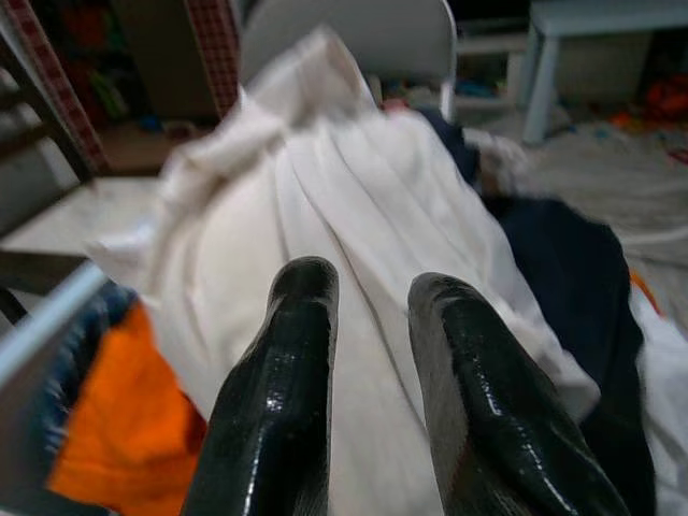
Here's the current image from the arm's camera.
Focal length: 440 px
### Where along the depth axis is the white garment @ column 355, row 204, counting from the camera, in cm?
20.1 cm

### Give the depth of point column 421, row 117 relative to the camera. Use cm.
25.2 cm

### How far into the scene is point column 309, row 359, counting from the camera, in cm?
6.3 cm

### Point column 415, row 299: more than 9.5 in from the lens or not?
no

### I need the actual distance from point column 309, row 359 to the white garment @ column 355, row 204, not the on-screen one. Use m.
0.144 m

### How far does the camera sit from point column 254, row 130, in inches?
9.7 in

